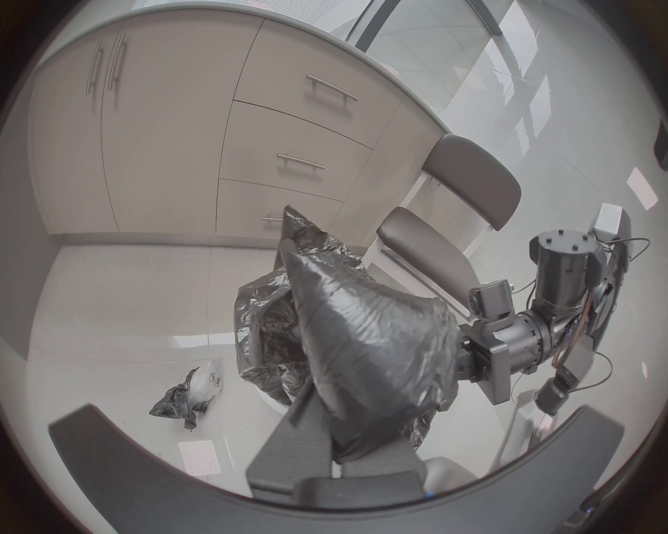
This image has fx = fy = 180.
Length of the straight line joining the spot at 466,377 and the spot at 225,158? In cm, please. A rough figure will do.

65 cm

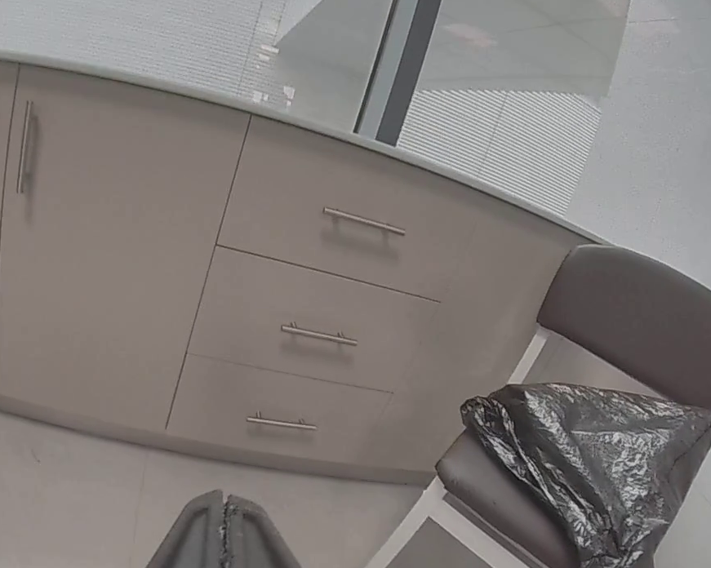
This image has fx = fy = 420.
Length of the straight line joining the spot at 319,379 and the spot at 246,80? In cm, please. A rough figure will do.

82 cm

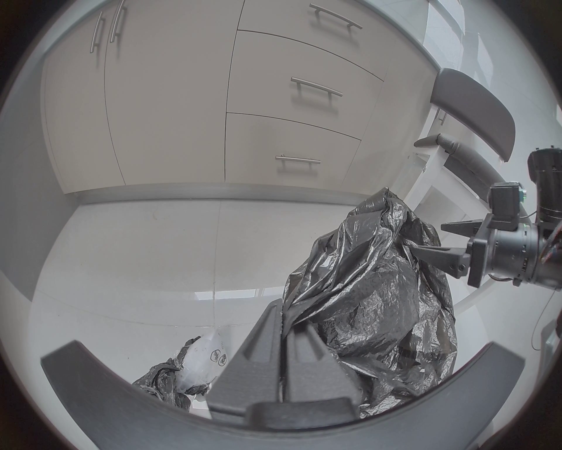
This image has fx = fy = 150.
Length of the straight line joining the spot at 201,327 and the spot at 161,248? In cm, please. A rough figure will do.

26 cm

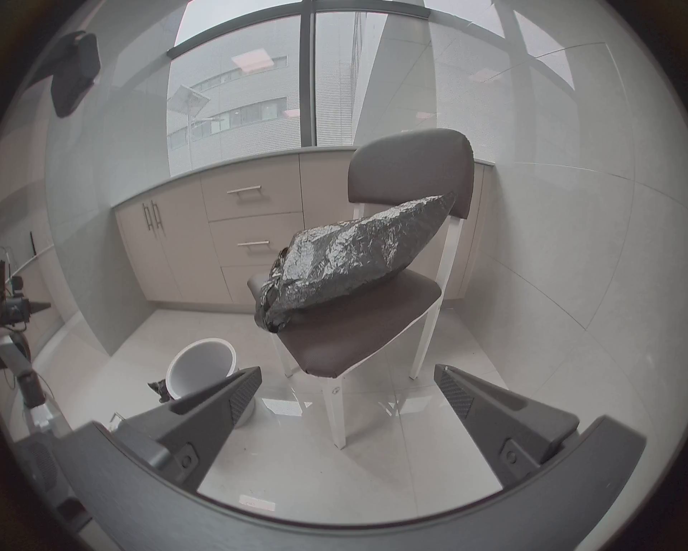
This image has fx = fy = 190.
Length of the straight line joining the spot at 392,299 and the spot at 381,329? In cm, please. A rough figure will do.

10 cm

